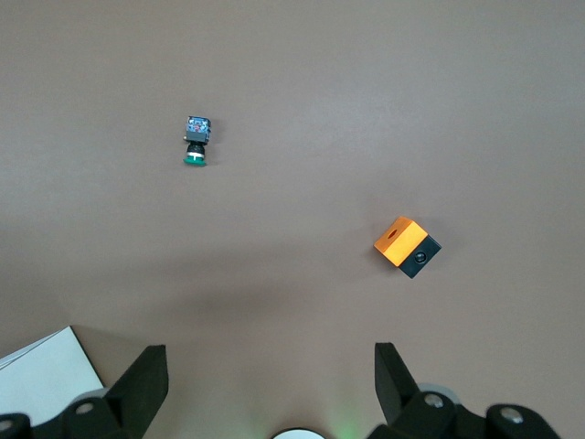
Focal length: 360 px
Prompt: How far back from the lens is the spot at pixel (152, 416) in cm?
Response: Around 13.2cm

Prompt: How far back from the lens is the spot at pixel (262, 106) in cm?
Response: Around 61.2cm

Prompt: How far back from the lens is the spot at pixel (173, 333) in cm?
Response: Around 66.9cm

